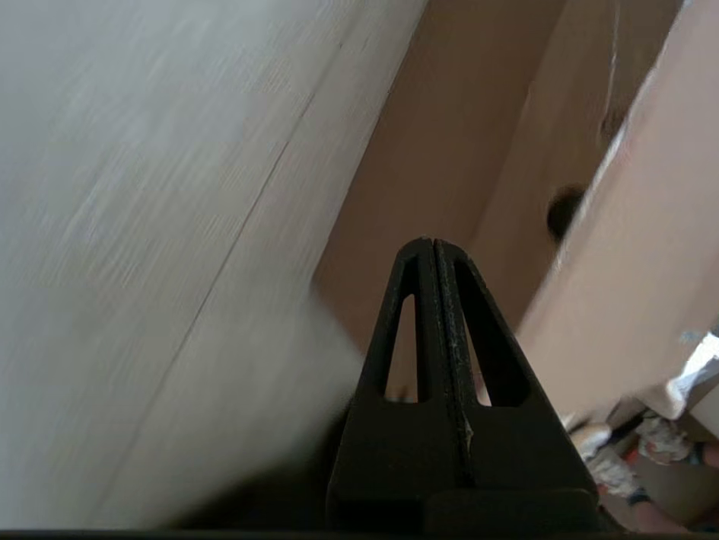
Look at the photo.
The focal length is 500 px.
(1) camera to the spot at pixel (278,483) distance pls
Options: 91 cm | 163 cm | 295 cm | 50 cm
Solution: 50 cm
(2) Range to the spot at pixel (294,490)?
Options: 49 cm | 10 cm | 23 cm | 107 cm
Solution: 49 cm
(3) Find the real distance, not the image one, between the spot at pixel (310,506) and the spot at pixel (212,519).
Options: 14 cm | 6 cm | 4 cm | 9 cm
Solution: 9 cm
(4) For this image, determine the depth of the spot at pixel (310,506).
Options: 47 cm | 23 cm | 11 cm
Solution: 47 cm
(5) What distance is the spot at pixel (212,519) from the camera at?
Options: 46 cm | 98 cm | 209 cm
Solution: 46 cm
